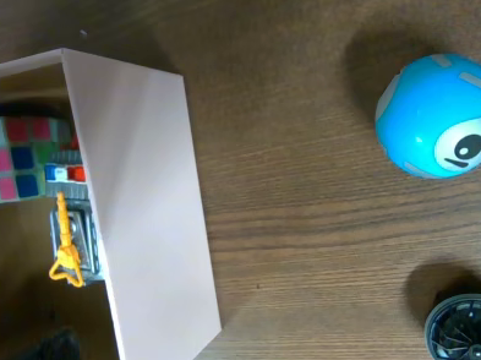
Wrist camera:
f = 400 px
Would shoving the pastel puzzle cube at (7, 145) leftward bring it closer to the middle of the picture?
Answer:
No.
A scan reads the image's pixels row by row starting from the bottom. Which does it reach first, the pastel puzzle cube at (7, 145) or the yellow toy?
Answer:
The yellow toy.
